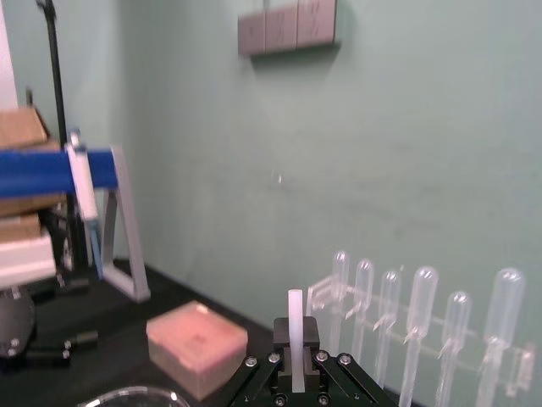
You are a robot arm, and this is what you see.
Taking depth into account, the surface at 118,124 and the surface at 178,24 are 50.7 centimetres apart.
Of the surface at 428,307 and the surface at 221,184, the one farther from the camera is the surface at 221,184.
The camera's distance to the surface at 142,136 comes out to 118.8 centimetres.
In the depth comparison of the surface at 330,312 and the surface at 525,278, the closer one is the surface at 330,312.
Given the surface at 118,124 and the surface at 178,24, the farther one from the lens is the surface at 118,124.
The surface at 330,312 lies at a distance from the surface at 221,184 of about 72.2 centimetres.
